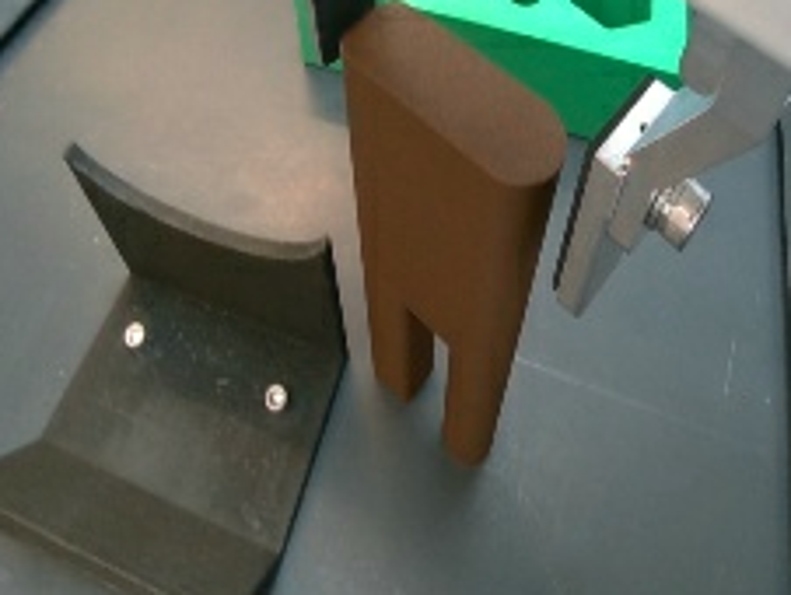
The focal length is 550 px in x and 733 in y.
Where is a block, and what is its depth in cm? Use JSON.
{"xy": [456, 166], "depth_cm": 13.5}
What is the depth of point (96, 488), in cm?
22.4
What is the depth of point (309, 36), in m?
0.35
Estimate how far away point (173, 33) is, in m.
0.37
